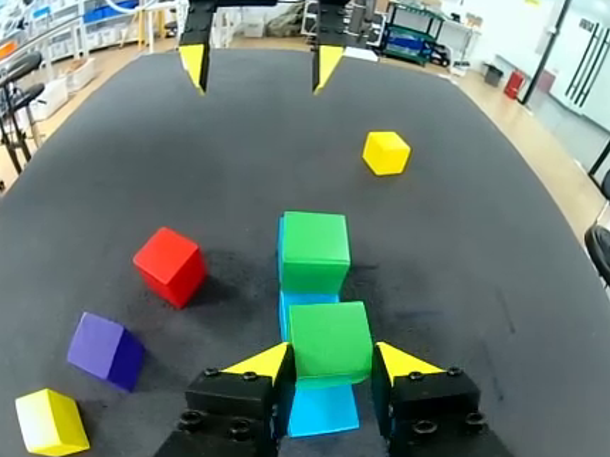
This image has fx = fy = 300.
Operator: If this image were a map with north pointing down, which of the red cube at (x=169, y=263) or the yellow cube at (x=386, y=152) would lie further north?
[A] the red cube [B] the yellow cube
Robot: [A] the red cube
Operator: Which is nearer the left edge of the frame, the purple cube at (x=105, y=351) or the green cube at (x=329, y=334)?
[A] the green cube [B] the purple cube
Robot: [B] the purple cube
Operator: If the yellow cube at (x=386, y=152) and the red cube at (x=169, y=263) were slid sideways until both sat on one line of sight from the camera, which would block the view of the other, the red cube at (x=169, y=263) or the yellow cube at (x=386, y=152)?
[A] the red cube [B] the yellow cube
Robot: [A] the red cube
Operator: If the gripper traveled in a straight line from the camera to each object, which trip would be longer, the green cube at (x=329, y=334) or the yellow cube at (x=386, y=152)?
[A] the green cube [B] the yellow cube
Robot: [B] the yellow cube
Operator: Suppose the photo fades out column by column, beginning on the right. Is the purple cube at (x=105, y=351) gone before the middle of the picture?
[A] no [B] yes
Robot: [A] no
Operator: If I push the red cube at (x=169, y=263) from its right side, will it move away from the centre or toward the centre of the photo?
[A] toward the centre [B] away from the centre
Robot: [B] away from the centre
